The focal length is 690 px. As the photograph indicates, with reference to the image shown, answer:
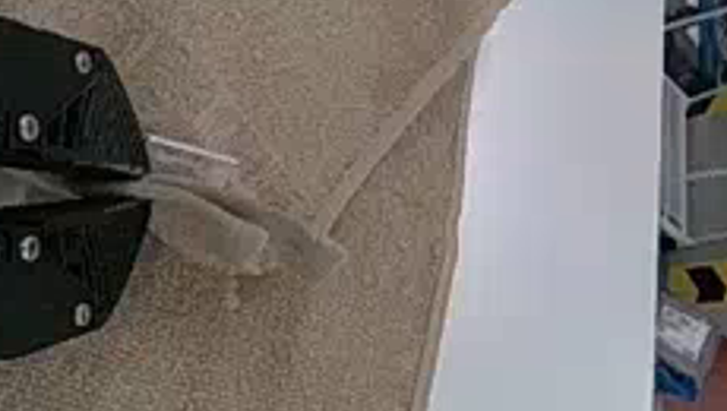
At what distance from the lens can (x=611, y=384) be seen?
0.397 m

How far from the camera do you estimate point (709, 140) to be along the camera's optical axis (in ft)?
7.281

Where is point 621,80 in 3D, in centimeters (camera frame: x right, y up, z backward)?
(18.4, 8.9, -48.3)

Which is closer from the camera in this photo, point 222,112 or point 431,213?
point 222,112

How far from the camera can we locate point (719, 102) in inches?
88.29

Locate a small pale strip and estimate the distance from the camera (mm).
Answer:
(194, 159), 248 mm

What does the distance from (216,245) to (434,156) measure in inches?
5.51

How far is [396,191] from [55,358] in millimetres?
158

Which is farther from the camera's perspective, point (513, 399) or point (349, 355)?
point (513, 399)

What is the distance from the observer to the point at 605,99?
1.523ft

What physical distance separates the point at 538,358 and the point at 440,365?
0.074 metres

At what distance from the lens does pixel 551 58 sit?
0.436 meters

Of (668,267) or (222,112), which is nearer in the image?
(222,112)

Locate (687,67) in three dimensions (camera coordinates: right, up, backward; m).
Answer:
(1.206, 0.512, -2.500)

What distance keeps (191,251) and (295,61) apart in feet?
0.342

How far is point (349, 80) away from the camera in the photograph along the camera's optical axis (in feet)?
1.012

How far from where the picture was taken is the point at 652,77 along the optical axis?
0.515m

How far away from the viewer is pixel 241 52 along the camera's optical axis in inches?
10.85
